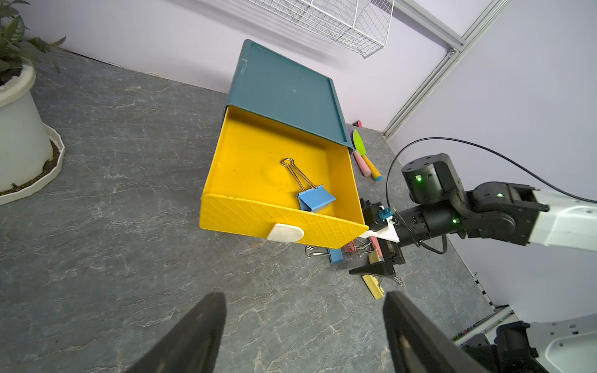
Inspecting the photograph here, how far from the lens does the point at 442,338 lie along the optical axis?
0.206 feet

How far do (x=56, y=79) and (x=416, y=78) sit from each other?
3.444 ft

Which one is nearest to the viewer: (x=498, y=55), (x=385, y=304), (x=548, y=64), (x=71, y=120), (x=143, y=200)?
(x=385, y=304)

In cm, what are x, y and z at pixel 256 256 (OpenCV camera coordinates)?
(-8.1, 12.6, 38.6)

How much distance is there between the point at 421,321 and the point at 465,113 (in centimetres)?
89.7

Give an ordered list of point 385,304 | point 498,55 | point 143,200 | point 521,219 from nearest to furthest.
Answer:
1. point 385,304
2. point 521,219
3. point 143,200
4. point 498,55

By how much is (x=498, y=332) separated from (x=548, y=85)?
0.626 meters

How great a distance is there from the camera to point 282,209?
0.207 meters

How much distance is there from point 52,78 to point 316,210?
0.583 m

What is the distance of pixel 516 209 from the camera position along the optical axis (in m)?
0.270

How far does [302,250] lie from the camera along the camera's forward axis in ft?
1.419

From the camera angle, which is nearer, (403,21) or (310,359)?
(310,359)

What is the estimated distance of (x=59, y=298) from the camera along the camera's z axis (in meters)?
0.255

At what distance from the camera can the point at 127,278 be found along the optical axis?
0.959ft

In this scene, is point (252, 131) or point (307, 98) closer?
point (252, 131)

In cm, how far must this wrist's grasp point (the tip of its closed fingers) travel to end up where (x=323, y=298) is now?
33.7

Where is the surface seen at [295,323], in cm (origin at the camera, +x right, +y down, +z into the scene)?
(-0.8, 21.9, 35.0)

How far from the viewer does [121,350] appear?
0.252m

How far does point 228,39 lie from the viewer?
556 mm

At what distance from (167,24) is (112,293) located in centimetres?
54.4

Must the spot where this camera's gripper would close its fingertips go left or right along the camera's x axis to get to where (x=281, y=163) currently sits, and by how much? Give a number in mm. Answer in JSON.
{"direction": "left", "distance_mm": 28}

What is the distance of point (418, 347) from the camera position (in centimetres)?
6.6

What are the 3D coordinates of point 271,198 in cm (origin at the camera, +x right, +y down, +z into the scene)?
(-3.8, 1.7, 27.3)

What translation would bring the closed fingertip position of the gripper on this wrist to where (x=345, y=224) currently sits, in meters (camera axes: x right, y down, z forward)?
(0.051, -0.007, 0.143)

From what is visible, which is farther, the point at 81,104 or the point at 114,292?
the point at 81,104

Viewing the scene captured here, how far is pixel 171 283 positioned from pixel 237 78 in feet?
0.965

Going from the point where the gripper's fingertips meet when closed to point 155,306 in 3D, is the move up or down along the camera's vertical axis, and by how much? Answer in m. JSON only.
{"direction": "down", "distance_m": 0.108}
